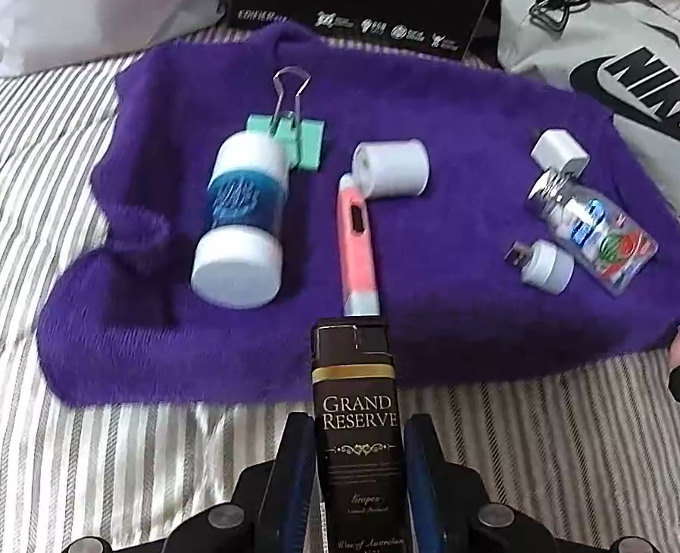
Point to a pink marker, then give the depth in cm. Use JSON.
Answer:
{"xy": [358, 246], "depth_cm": 20.5}

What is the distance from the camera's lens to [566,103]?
1.036ft

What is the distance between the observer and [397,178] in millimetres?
232

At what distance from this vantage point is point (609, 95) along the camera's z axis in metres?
0.310

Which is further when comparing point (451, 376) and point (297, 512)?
point (451, 376)

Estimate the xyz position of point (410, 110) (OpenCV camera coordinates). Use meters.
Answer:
(0.047, -0.113, 0.299)

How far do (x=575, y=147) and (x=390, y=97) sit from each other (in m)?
0.130

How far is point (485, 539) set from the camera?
2.65 inches

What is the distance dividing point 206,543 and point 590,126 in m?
0.365

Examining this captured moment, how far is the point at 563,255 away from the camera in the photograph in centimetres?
22.0

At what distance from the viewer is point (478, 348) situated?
17.4 centimetres

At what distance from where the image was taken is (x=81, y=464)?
14.7 centimetres

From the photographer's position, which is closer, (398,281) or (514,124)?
(398,281)

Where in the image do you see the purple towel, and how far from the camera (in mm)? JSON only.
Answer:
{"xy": [441, 329], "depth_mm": 168}

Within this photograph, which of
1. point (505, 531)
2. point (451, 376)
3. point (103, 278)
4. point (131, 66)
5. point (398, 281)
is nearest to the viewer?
point (505, 531)

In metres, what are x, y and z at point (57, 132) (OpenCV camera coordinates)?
(-0.179, -0.093, 0.246)

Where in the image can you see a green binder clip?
(294,136)

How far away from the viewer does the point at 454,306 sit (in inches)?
8.44

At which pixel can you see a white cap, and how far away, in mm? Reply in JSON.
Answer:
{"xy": [392, 167], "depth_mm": 228}

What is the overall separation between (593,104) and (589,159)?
7.2cm

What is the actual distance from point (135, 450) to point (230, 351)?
0.058 meters
